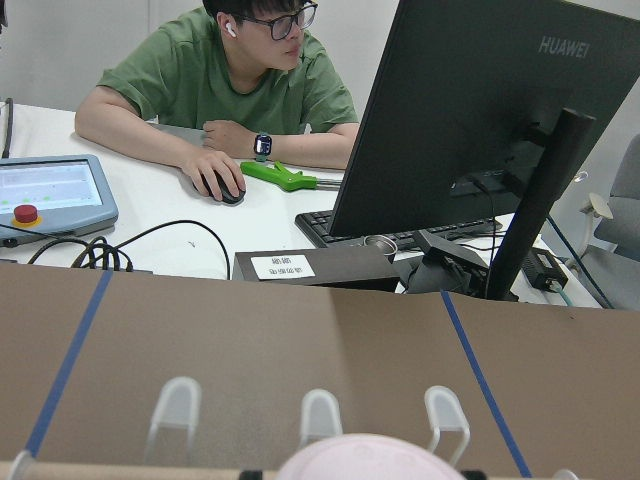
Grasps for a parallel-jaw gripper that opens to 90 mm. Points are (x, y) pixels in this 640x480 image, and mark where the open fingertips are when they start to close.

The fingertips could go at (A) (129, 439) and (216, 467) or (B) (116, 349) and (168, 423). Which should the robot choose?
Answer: A

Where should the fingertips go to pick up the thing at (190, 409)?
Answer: [[132, 441], [217, 446]]

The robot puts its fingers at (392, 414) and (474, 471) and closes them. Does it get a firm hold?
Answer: Yes

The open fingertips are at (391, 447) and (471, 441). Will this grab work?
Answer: Yes

